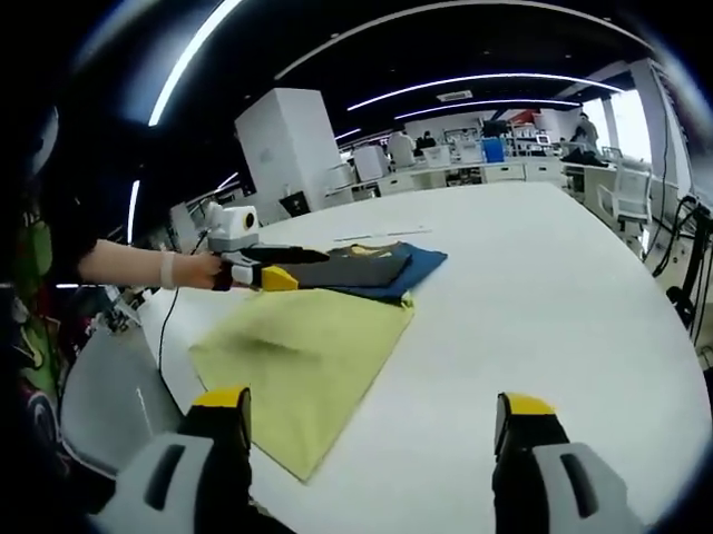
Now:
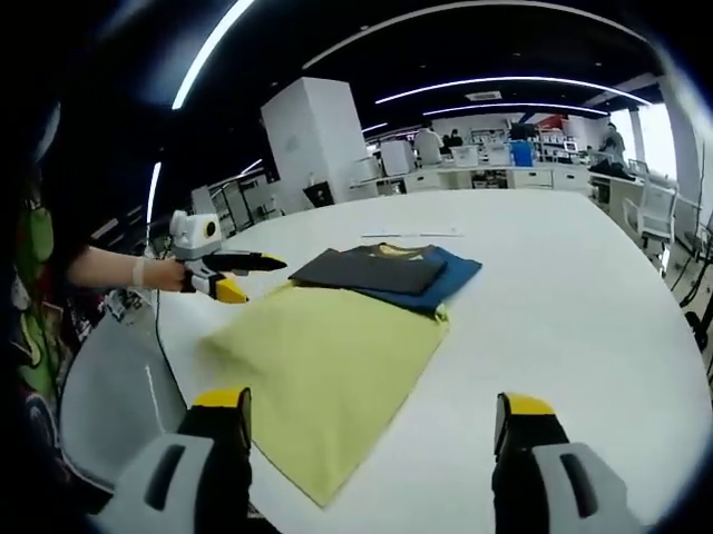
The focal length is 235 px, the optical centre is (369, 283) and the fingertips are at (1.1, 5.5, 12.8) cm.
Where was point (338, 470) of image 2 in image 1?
[317, 446]
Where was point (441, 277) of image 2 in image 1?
[407, 269]
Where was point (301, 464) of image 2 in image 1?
[283, 444]
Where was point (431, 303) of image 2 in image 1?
[397, 292]
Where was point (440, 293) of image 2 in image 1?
[406, 283]
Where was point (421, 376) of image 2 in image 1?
[389, 358]
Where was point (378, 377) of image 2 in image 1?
[349, 361]
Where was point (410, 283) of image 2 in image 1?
[378, 277]
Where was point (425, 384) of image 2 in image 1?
[392, 364]
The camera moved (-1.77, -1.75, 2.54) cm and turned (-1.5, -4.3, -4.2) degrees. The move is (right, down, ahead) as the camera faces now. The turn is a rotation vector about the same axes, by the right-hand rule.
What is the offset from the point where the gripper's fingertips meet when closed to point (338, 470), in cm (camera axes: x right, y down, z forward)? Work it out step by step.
Match in image 1: (317, 446)
Lens distortion: too large to triangulate
Estimated depth ≈ 13.9 cm
Right of the camera ≈ -2.4 cm
Down from the camera ≈ 14.7 cm
Offset = (right, down, depth) − fingertips = (-2.4, 14.7, 13.9) − (1.1, 5.5, 12.8) = (-3.5, 9.2, 1.1) cm
Would the fingertips close on that exact spot? no
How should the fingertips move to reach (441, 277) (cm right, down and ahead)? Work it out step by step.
Match in image 1: (407, 269)
Lens distortion: too large to triangulate
Estimated depth ≈ 34.4 cm
Right of the camera ≈ 11.0 cm
Down from the camera ≈ -0.8 cm
Offset = (right, down, depth) − fingertips = (11.0, -0.8, 34.4) − (1.1, 5.5, 12.8) = (9.9, -6.3, 21.6) cm
Would the fingertips close on that exact spot? no
